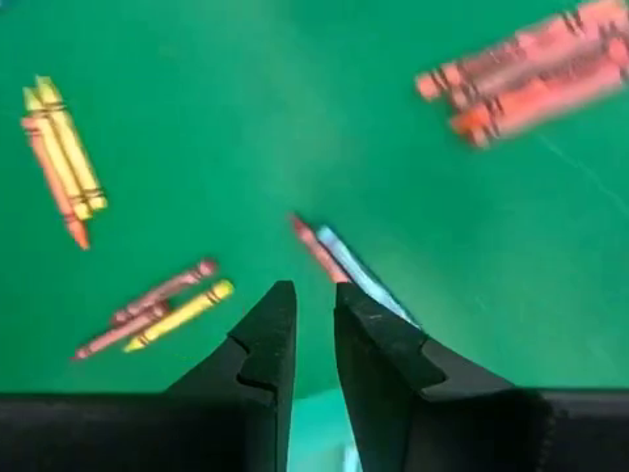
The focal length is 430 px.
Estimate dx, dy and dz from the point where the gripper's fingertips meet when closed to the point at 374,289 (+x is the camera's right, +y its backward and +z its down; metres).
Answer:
(0.030, -0.128, 0.012)

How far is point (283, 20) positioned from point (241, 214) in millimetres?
110

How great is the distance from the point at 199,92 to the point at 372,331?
0.21 m

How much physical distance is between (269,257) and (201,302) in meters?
0.05

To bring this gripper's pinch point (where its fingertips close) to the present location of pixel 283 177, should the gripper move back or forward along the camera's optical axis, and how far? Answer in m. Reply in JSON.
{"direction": "forward", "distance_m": 0.133}

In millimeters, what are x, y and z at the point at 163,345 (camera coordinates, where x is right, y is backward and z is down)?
(-101, -276, 73)

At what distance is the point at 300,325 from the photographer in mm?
256

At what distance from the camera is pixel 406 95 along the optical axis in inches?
8.80

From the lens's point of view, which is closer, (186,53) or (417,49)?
(417,49)

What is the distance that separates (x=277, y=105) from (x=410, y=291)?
0.417ft

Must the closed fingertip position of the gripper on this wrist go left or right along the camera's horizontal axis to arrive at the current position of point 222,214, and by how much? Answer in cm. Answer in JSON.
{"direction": "left", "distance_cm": 5.8}

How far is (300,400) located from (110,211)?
0.17m

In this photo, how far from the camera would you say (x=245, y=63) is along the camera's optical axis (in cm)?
23.6

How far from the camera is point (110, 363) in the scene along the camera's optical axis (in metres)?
0.29

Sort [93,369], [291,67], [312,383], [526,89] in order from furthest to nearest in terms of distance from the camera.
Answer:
1. [93,369]
2. [312,383]
3. [291,67]
4. [526,89]

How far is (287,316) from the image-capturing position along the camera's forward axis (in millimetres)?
84

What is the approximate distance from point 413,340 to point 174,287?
0.702 ft

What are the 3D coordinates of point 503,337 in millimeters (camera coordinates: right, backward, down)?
(100, -234, 54)

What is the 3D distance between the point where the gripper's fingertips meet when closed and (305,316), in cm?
14.8

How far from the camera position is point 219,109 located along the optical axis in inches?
9.59

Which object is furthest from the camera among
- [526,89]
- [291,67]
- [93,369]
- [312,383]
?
[93,369]

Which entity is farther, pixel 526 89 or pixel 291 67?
pixel 291 67

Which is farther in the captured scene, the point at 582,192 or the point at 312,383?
the point at 312,383

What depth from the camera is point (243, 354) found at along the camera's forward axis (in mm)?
67

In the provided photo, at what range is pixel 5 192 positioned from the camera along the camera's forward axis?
28.2 cm

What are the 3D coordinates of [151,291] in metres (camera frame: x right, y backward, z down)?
(-0.106, -0.268, 0.036)

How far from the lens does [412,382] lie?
6.4 centimetres
